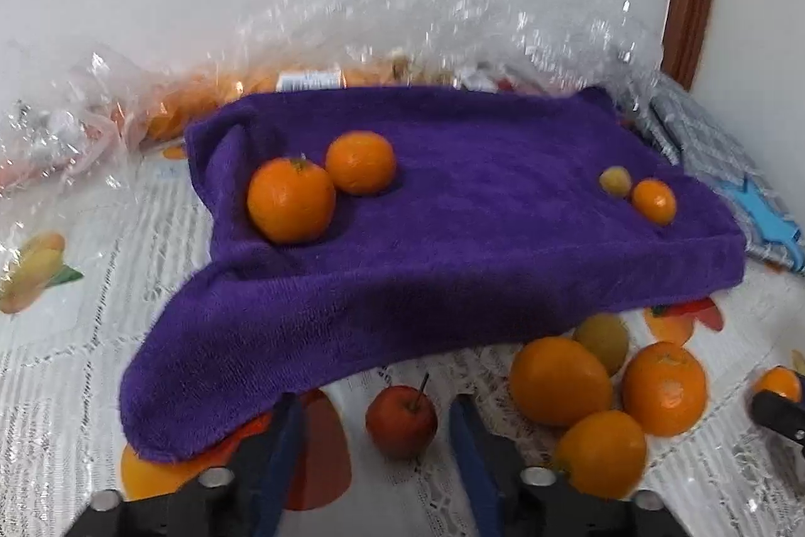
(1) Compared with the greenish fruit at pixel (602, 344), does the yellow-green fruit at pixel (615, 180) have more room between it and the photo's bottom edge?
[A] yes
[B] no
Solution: A
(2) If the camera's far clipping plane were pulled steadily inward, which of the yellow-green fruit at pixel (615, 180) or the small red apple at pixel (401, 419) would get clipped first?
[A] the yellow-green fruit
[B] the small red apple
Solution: A
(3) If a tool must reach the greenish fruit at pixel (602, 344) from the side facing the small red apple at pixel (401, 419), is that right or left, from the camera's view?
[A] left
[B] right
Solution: A
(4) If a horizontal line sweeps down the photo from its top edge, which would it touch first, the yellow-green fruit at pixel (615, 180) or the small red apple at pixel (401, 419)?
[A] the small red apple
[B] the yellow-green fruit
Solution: B
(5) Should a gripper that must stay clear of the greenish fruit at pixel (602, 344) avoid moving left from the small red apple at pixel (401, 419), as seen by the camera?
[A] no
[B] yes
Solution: A
